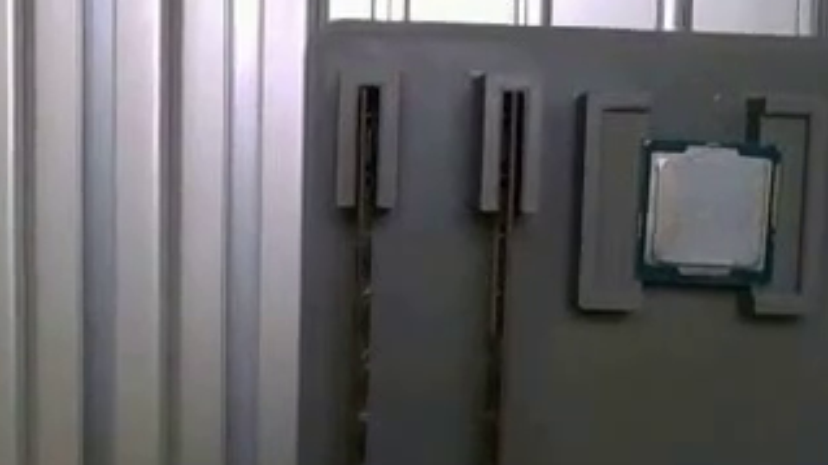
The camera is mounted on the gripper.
Prompt: what is distance of the processor chip near (x=707, y=193) to the camera
Response: 26.6 centimetres

Prompt: Find the true width of the processor chip near (x=707, y=193).
Response: 3.5 centimetres

